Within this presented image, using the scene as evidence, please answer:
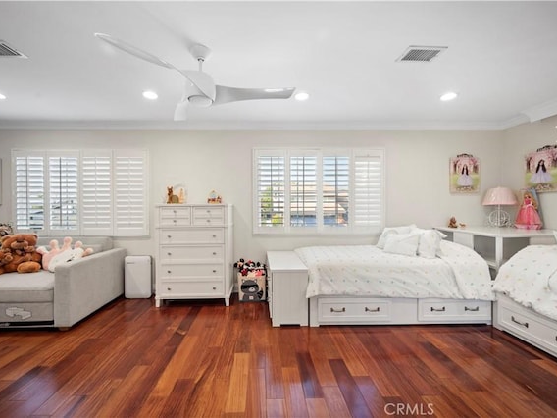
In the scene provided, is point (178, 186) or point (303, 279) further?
point (178, 186)

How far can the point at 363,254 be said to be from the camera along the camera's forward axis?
3.29 metres

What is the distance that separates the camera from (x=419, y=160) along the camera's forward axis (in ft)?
13.6

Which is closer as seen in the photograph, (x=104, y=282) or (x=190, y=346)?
(x=190, y=346)

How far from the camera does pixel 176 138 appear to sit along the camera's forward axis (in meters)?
3.95

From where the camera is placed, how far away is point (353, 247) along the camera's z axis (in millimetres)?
3790

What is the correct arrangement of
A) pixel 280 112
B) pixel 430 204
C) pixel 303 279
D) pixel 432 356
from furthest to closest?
pixel 430 204 → pixel 280 112 → pixel 303 279 → pixel 432 356

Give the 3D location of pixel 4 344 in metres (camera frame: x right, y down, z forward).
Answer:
(-2.61, 1.29, 2.39)

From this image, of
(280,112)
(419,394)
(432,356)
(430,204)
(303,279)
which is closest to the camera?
(419,394)

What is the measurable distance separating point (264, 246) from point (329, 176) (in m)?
1.46

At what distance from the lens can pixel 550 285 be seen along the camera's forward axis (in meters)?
2.34

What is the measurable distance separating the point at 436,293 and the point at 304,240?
1788mm

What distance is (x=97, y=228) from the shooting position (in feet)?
12.6

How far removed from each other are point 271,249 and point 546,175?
3.67 metres

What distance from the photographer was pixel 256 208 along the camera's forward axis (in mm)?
3979

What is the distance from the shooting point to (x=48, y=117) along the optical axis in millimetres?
3532

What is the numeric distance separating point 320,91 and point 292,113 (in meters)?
0.71

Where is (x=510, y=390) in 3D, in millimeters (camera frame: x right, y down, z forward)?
(1640, 1283, 1942)

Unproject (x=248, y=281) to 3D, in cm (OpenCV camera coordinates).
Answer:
(-42, 99, 361)

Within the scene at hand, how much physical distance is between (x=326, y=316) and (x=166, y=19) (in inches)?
118

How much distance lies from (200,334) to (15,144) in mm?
4006

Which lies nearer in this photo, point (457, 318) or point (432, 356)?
point (432, 356)

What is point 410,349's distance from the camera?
8.06 ft
